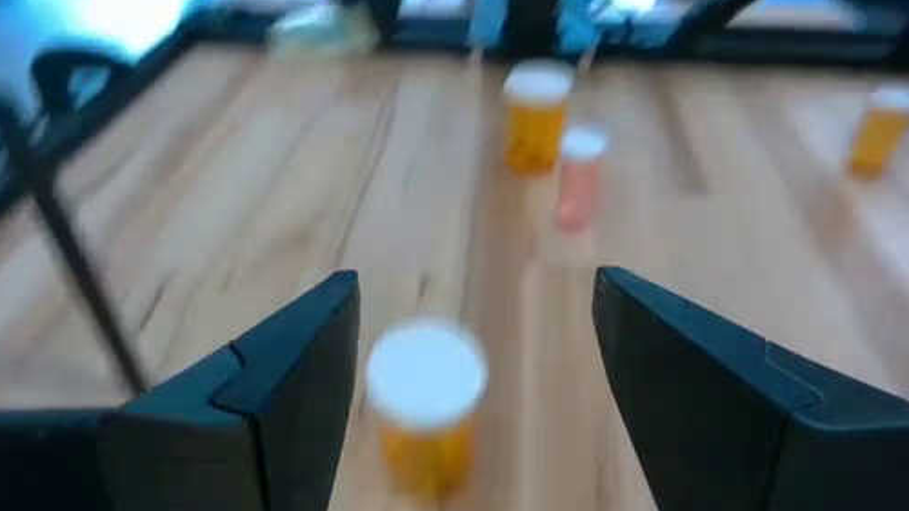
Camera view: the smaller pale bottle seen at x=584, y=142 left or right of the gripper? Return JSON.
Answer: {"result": "right"}
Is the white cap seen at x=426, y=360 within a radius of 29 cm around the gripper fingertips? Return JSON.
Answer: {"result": true}
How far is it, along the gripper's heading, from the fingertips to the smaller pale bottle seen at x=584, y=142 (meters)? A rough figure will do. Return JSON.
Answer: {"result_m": 0.25}
